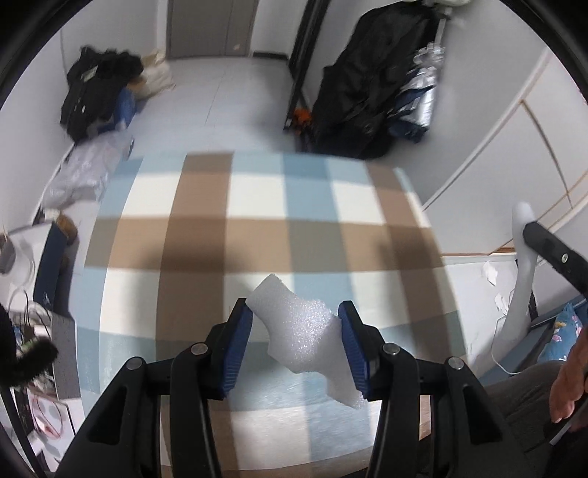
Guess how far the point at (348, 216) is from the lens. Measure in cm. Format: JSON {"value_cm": 26.1}
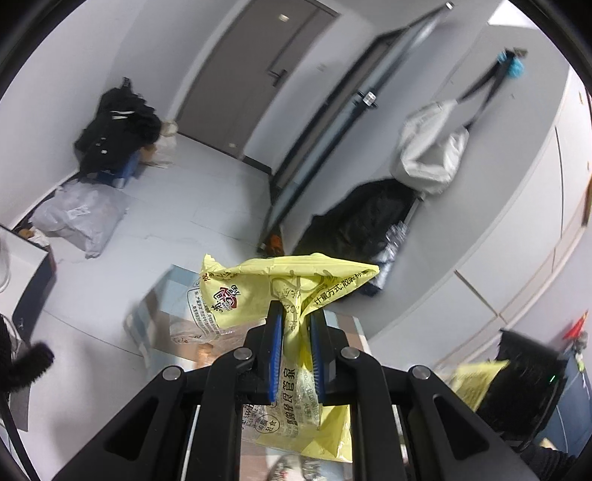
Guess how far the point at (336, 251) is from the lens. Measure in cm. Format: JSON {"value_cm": 61.4}
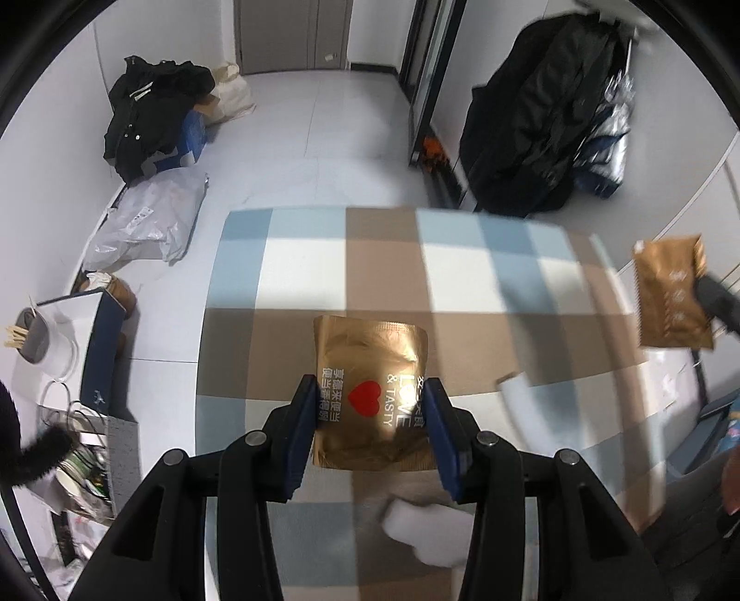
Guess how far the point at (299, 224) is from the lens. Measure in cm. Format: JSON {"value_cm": 21.8}
